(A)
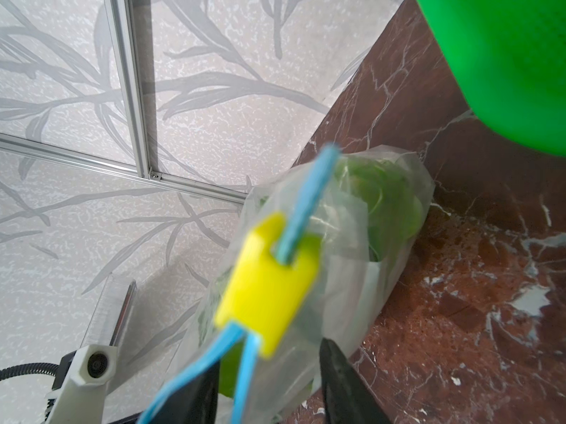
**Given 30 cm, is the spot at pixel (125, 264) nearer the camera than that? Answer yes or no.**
no

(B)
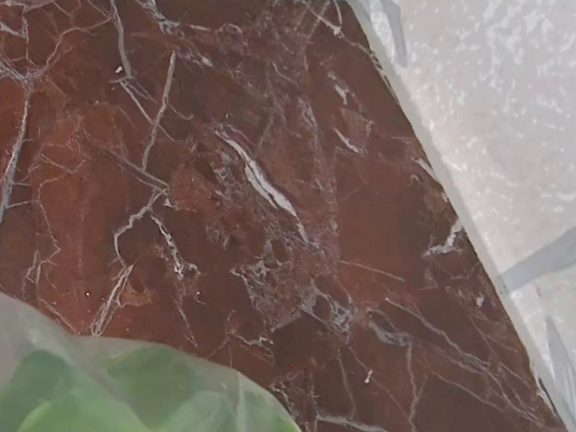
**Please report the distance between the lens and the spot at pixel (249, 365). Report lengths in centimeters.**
42.6 cm

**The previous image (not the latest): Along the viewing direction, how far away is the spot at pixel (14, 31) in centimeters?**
39.3 cm

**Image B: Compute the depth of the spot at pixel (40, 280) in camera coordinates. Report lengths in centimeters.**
38.6 cm

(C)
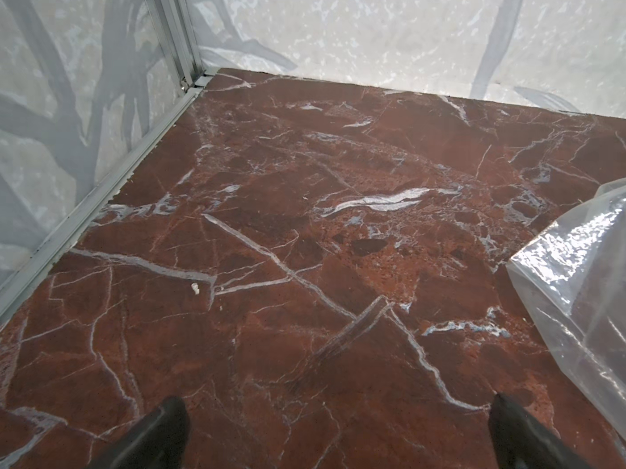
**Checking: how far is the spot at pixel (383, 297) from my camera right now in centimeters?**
19.5 cm

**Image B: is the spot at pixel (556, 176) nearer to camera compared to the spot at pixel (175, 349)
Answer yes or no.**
no

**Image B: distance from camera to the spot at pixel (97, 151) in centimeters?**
46.6 cm

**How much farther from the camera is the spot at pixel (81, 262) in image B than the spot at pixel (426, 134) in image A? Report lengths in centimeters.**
14.5 cm

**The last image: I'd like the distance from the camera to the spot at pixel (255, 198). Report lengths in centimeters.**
25.3 cm

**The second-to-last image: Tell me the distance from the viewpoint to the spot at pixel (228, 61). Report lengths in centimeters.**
58.9 cm

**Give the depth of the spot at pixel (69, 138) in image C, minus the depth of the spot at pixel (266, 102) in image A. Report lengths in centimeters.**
-21.3 cm

